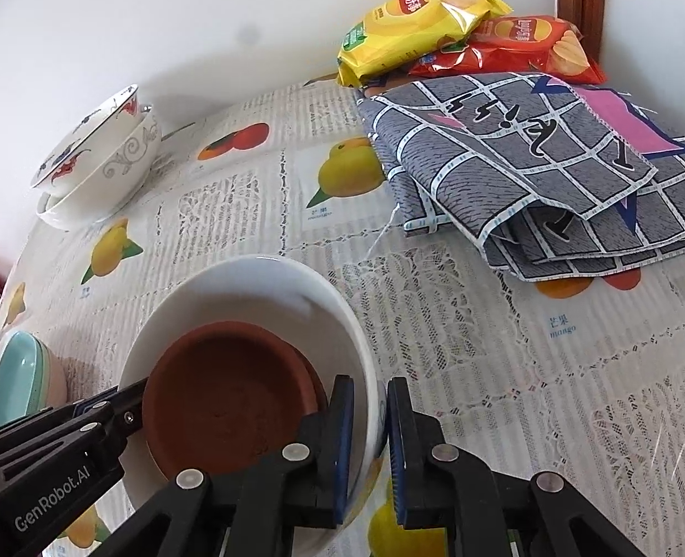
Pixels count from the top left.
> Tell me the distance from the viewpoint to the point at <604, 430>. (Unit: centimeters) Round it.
12 centimeters
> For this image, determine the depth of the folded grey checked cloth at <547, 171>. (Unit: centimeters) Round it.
18 centimeters
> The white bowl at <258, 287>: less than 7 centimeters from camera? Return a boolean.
false
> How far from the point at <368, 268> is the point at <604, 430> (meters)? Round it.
0.16 meters
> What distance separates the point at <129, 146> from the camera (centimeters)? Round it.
28 centimeters
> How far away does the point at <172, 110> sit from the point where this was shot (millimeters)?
406 millimeters
